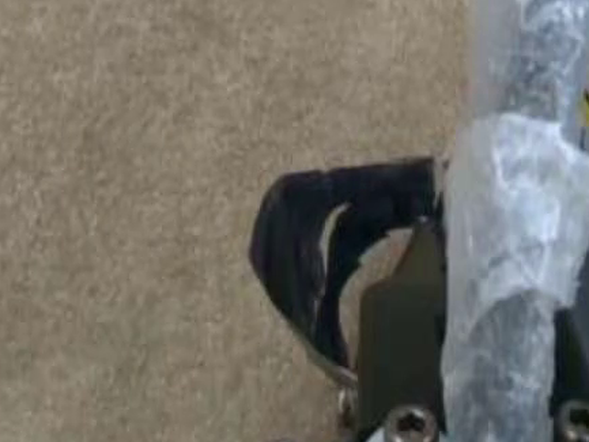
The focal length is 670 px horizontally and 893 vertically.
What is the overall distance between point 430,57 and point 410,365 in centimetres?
30.4

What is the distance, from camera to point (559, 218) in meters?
0.09

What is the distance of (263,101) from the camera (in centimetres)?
37.4

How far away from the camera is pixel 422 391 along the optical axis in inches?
4.28

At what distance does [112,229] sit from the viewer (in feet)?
1.15

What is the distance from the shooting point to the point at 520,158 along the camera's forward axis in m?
0.09

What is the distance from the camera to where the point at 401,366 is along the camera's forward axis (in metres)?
0.11

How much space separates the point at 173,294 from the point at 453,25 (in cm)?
20.6

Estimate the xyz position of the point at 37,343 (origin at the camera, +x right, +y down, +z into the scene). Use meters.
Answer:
(-0.120, 0.044, 0.332)

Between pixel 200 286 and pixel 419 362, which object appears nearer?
pixel 419 362

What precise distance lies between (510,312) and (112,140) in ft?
0.99

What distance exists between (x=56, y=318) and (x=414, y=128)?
0.20 metres

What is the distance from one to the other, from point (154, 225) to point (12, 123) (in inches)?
3.12

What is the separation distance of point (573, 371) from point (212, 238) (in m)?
0.26

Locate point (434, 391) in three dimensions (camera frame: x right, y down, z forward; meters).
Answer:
(0.024, 0.021, 0.108)

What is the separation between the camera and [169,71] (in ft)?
1.23

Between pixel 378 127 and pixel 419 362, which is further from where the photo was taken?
pixel 378 127

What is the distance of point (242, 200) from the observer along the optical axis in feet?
1.18

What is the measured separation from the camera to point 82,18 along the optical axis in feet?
1.23

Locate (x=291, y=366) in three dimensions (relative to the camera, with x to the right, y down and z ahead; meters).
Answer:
(0.000, 0.057, 0.346)
